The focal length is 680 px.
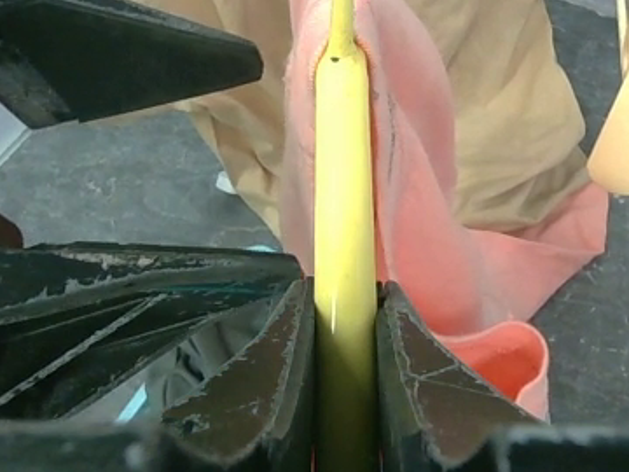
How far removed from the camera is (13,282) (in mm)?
130

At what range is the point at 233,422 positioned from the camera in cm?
7.8

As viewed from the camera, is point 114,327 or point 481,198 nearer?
point 114,327

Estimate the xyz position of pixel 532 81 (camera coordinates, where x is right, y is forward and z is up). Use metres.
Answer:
(0.215, 0.658, 0.153)

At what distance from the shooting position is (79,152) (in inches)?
32.17

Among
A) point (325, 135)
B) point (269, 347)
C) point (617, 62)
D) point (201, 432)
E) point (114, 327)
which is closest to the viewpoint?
point (201, 432)

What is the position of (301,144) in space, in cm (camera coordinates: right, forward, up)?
(-0.3, 17.2, 2.3)

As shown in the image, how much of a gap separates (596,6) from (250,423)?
2.619ft

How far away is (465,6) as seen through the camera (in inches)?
24.01

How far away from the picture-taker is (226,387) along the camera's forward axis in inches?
3.60

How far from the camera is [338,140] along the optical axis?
0.454 feet

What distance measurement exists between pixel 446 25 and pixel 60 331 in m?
0.541

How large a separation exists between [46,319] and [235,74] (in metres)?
0.094

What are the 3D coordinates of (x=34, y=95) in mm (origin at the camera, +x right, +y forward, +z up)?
(-81, 202, 41)

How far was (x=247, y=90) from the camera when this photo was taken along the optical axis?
57.3 cm

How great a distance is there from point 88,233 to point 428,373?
0.718 metres

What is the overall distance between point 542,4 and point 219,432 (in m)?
0.674

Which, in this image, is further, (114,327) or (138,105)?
(138,105)

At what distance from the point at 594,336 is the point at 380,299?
0.528 m

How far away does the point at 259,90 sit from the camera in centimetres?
58.7

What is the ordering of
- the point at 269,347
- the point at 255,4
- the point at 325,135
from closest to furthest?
the point at 269,347
the point at 325,135
the point at 255,4

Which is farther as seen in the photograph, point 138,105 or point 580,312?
point 580,312

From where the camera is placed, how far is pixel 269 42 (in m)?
0.575
